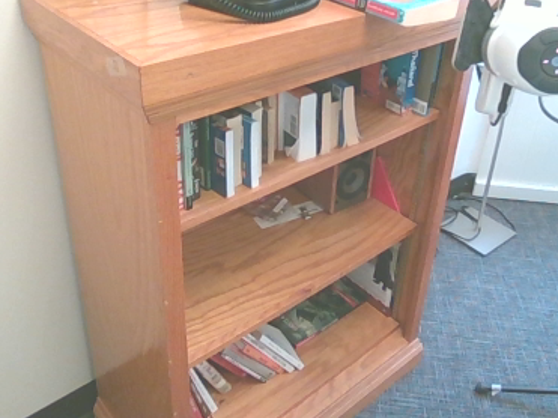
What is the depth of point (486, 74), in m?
0.821
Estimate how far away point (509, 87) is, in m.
0.773
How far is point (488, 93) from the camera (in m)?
0.795
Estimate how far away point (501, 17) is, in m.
0.737
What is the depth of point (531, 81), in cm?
62.1
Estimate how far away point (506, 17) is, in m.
0.736
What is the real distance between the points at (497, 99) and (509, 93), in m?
0.018
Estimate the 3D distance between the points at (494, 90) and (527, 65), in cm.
17.7
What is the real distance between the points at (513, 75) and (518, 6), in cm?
14.1
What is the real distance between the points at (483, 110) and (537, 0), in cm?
15.8
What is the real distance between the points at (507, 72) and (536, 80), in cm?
4.1
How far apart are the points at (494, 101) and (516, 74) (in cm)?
16.7
